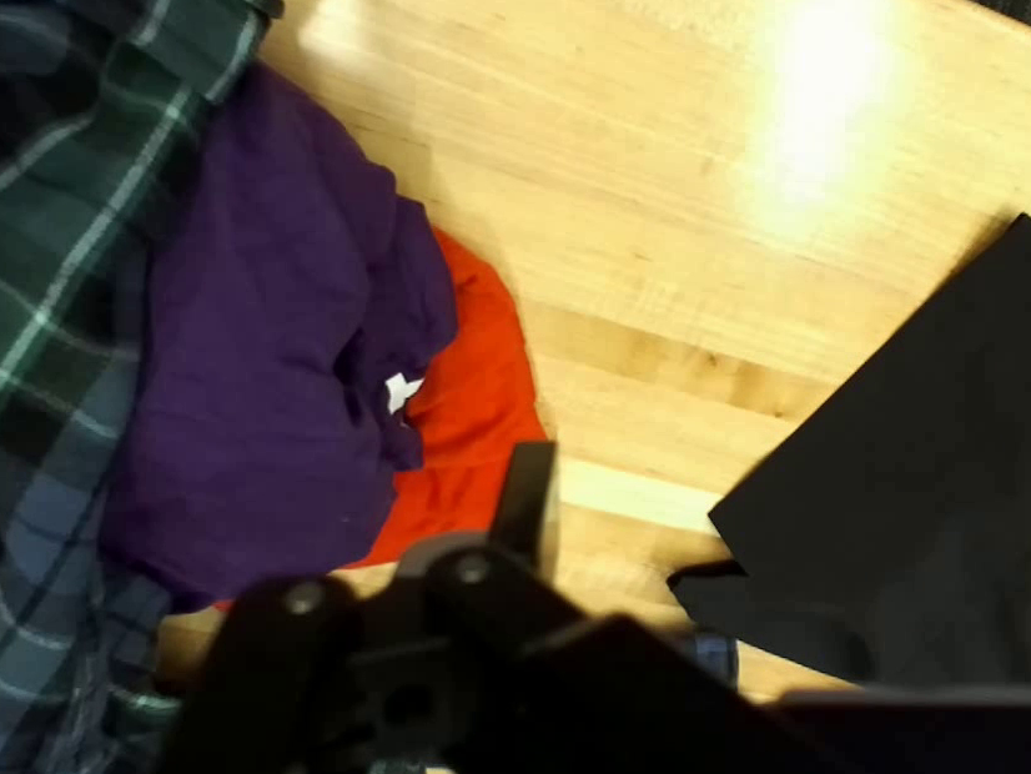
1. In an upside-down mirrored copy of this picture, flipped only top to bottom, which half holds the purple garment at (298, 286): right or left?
left
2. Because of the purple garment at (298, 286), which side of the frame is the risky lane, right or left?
left
